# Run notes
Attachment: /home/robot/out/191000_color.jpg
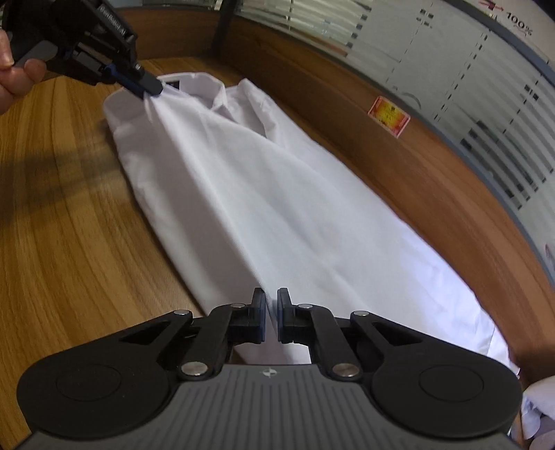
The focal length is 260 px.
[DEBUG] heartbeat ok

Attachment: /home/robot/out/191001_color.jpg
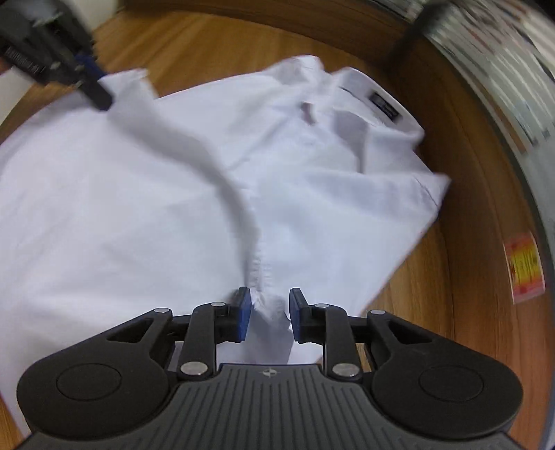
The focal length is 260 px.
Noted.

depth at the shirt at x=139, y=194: 15.3 cm.
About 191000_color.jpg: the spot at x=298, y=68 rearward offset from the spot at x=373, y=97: 7.4 cm.
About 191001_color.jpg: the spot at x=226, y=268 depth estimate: 15.2 cm.
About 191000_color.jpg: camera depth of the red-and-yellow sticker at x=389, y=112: 34.0 cm.
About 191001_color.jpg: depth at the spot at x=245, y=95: 23.6 cm.
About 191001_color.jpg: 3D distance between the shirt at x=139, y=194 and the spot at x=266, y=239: 9.0 cm.
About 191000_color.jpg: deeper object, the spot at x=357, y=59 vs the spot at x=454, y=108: The spot at x=357, y=59.
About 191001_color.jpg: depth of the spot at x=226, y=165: 16.8 cm.
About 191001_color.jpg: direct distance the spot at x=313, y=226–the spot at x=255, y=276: 6.9 cm.
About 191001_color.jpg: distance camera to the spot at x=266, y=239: 16.1 cm.
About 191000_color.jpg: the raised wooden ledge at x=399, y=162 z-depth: 35.8 cm.
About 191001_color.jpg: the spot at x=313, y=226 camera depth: 19.6 cm.
